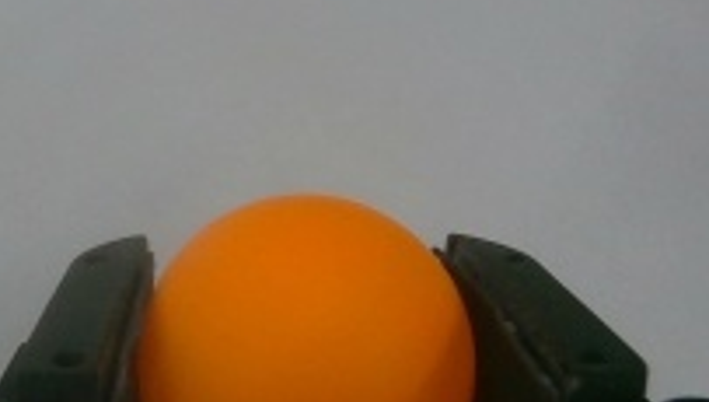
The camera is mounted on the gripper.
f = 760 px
1. What's the distance to the orange ball at 305,358 from the camera position? If it isn't there, say "null".
7.0 centimeters
